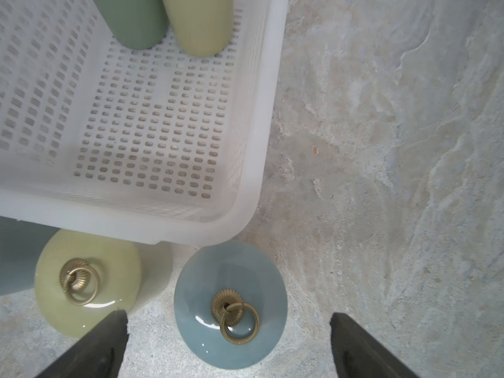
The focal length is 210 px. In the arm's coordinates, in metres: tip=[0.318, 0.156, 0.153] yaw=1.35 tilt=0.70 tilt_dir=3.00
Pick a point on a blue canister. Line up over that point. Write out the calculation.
Blue canister: at (231, 305)
Going straight down, the gripper lands at: (233, 299)
Error right in the picture: about -0.001 m
Error up in the picture: about -0.003 m
Picture right, in the arm's axes = (cos(yaw), sin(yaw)) = (cos(1.35), sin(1.35)) = (0.219, 0.976)
Picture up, in the arm's axes = (-sin(yaw), cos(yaw)) = (-0.976, 0.219)
Move = error right * picture right + error up * picture up = -0.001 * (0.219, 0.976) + (-0.003) * (-0.976, 0.219) = (0.003, -0.002) m
New position = tip + move = (0.318, 0.156) + (0.003, -0.002) = (0.321, 0.154) m
Length of the move = sqrt(0.003^2 + (-0.002)^2) = 0.004 m
Already lined up (within 0.02 m)? 0.004 < 0.02, so yes
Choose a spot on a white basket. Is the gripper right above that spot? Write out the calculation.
White basket: at (117, 225)
Going straight down, the gripper lands at: (233, 299)
Error right in the picture: about -0.079 m
Error up in the picture: about 0.044 m
Picture right, in the arm's axes = (cos(yaw), sin(yaw)) = (cos(1.35), sin(1.35)) = (0.219, 0.976)
Picture up, in the arm's axes = (-sin(yaw), cos(yaw)) = (-0.976, 0.219)
Move = error right * picture right + error up * picture up = -0.079 * (0.219, 0.976) + 0.044 * (-0.976, 0.219) = (-0.060, -0.067) m
New position = tip + move = (0.318, 0.156) + (-0.060, -0.067) = (0.258, 0.089) m
Length of the move = sqrt((-0.060)^2 + (-0.067)^2) = 0.090 m
Lined up (within 0.02 m)? 0.090 >= 0.02, so no
